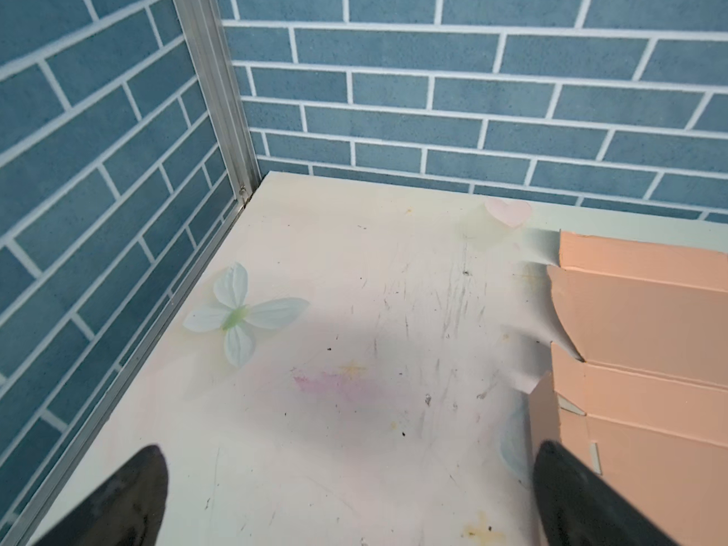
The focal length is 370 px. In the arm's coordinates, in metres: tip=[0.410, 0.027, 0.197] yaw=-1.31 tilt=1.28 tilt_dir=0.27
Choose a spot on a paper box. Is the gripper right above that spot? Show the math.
Paper box: pixel (679, 410)
Where the gripper would land: below the image
Offset right in the image ≈ 0.250 m
Offset up in the image ≈ 0.090 m
Image right, in the arm's axes = (cos(yaw), sin(yaw)) = (cos(-1.31), sin(-1.31)) = (0.258, -0.966)
Image up, in the arm's axes = (-sin(yaw), cos(yaw)) = (0.966, 0.258)
Move = offset right × image right + offset up × image up = 0.250 × (0.258, -0.966) + 0.090 × (0.966, 0.258) = (0.151, -0.218) m
Target = tip + move = (0.410, 0.027) + (0.151, -0.218) = (0.561, -0.191) m
Length of the move = √(0.151² + (-0.218)²) = 0.265 m
Lined up (within 0.02 m)? 0.265 ≥ 0.02, so no
